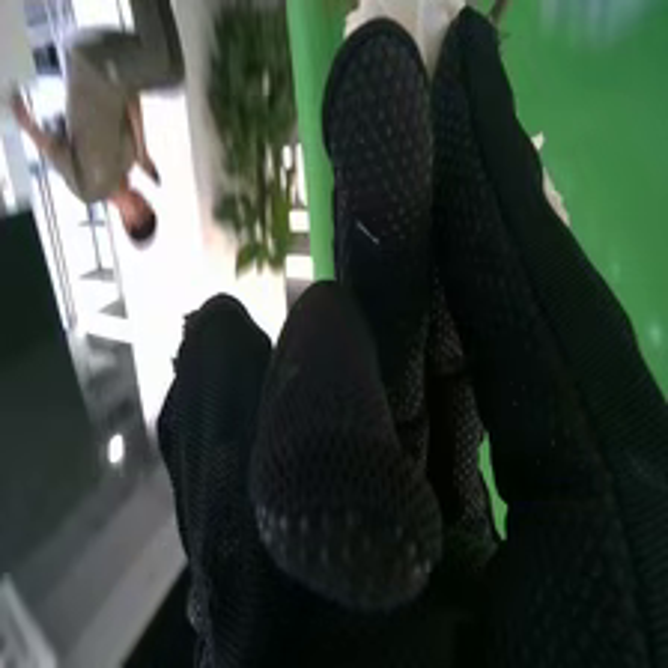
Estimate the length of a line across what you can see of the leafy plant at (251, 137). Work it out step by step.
Physical span ~ 55.7 cm
Endpoints: (222, 137), (290, 137)
Apparent span = 290 - 222 = 68 px
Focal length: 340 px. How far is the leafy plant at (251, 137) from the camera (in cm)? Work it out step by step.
Depth = focal length * physical span / apparent span = 340 * 55.7 / 68 = 278.5 cm
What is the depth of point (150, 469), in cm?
321.4
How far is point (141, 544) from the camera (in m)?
2.70
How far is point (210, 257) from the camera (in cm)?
274.7
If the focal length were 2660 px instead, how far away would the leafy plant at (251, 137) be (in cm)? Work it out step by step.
Depth = focal length * physical span / apparent span = 2660 * 55.7 / 68 = 2178.9 cm
